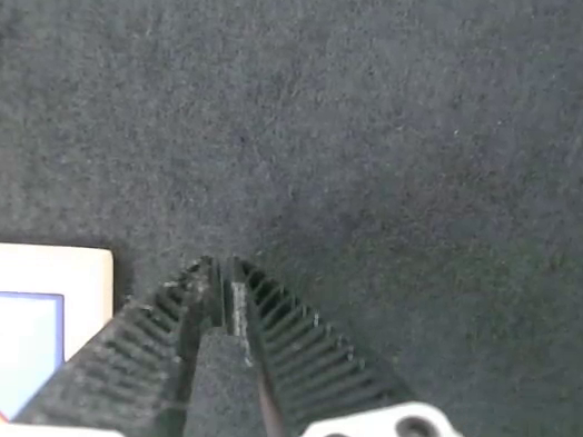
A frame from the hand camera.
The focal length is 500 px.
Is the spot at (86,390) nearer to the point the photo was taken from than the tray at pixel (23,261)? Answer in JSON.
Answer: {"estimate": true}
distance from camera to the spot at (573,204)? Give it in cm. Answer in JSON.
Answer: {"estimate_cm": 14.3}
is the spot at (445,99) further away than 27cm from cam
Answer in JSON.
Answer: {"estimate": false}
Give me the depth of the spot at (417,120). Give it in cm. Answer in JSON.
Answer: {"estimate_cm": 13.6}
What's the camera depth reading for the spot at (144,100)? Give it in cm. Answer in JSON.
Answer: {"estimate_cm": 12.9}
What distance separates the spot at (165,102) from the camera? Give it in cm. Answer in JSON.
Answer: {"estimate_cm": 13.0}
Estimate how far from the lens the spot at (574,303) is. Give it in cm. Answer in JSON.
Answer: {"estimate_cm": 14.8}
